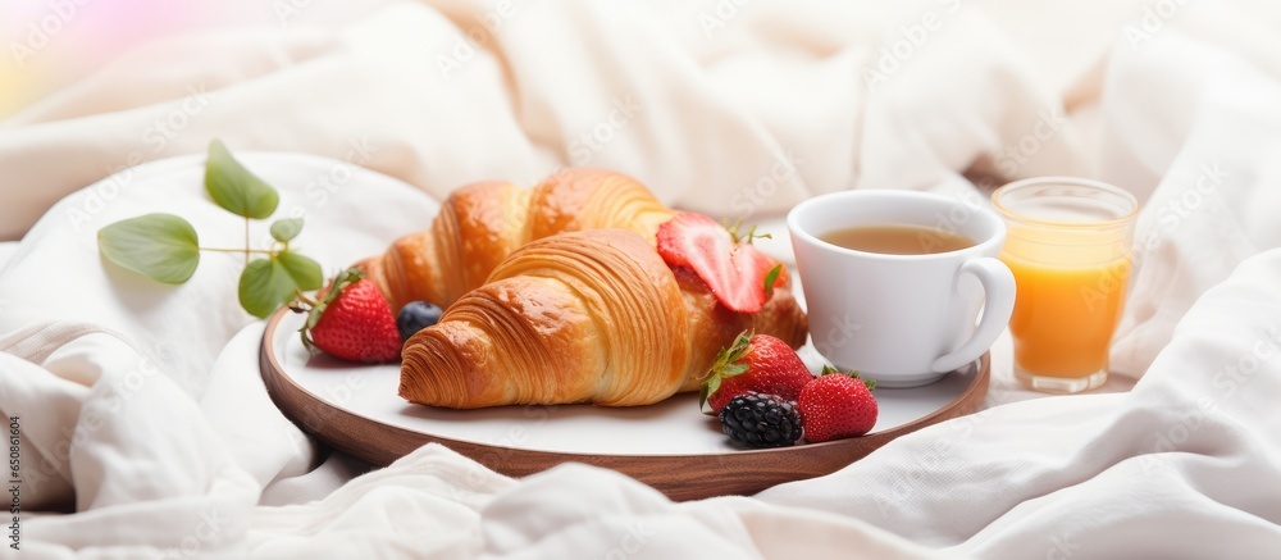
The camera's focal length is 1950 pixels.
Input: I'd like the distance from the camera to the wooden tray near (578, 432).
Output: 31.7 in
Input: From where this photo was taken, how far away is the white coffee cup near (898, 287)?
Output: 32.6 in
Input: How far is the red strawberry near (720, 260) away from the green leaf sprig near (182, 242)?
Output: 9.7 in
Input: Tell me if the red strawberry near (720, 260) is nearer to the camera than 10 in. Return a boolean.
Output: false
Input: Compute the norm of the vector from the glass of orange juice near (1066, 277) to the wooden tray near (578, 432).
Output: 9.4 in
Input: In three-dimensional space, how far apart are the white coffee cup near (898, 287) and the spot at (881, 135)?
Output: 10.8 in
